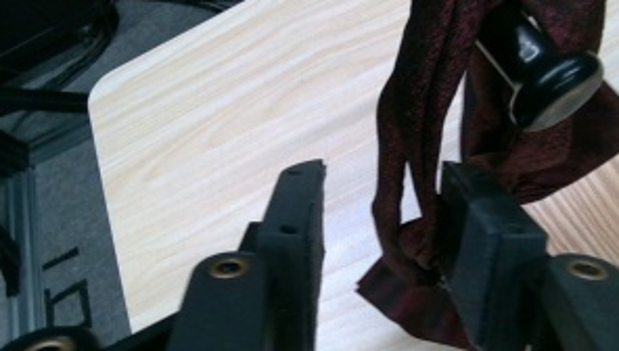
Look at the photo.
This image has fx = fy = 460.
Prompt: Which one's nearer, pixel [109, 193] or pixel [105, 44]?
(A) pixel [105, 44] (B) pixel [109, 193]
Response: (B)

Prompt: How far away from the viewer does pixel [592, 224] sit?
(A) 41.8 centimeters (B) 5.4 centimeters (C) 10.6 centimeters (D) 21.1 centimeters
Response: (D)

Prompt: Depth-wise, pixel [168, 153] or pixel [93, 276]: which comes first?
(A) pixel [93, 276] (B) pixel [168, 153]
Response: (B)

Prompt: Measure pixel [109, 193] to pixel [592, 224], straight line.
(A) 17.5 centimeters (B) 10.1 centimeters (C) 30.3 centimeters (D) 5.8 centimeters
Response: (C)

